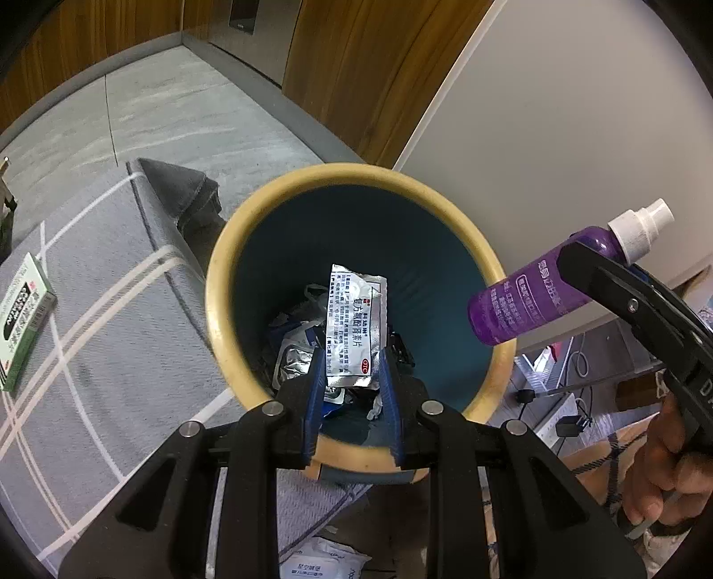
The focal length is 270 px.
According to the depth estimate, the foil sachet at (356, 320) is 12.3 centimeters from the camera.
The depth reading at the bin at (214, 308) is 15.3 centimeters.
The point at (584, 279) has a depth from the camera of 8.0 centimeters.
